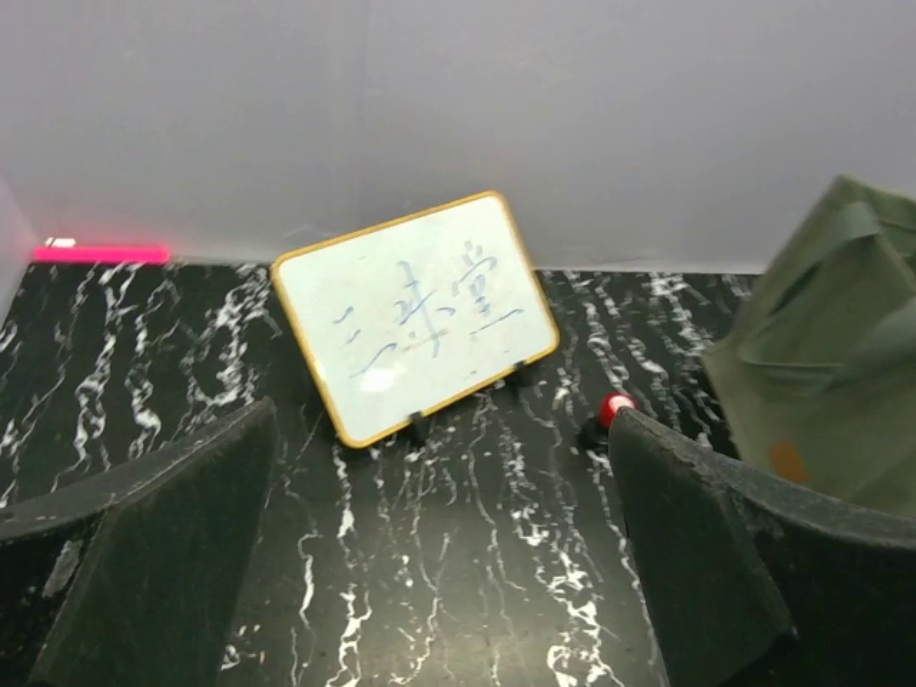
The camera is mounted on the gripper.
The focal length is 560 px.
Pushing the bag at (x=812, y=371) from its right side in the image, would it travel toward the middle or the edge of the photo?
(1) the edge (2) the middle
(2)

Could the gripper sweep through the whole right half of the photo and hit the bag at (x=812, y=371)?
(1) no (2) yes
(2)

